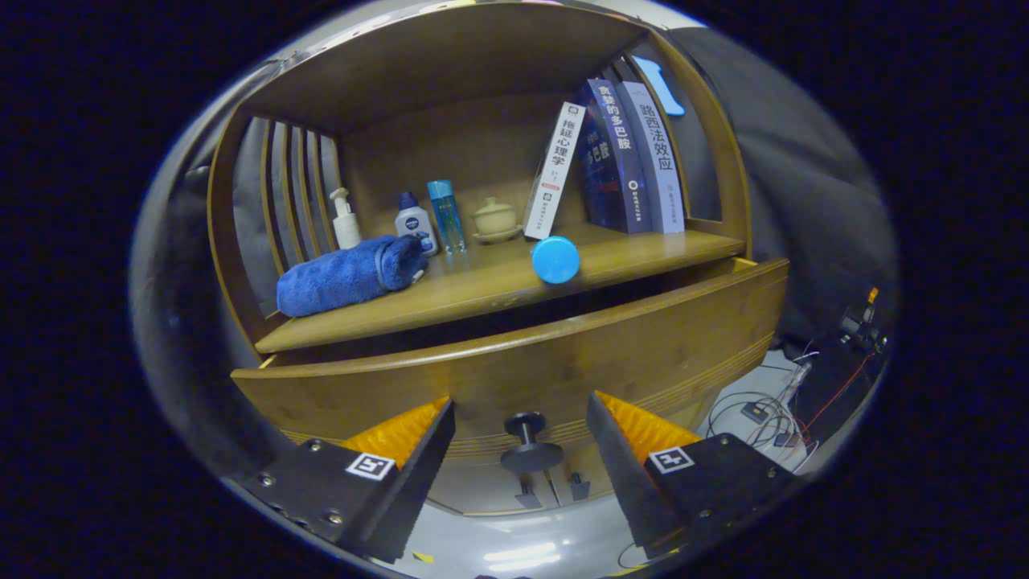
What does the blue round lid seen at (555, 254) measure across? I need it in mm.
31 millimeters.
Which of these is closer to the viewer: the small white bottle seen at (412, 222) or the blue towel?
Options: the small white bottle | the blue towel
the blue towel
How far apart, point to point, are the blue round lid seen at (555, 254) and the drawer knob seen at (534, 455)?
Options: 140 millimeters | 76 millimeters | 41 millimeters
140 millimeters
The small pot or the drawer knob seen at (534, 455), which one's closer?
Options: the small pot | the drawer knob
the drawer knob
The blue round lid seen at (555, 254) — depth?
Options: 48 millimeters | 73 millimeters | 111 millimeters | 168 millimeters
168 millimeters
